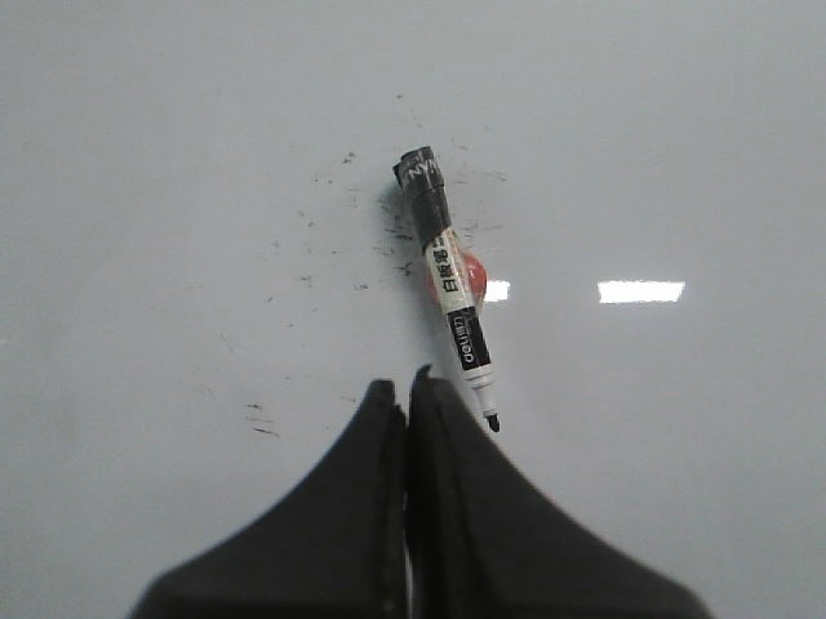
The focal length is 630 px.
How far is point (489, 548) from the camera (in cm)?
6.6
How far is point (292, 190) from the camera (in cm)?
32.7
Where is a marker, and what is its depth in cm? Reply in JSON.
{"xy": [420, 179], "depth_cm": 29.8}
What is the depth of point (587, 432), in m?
0.314
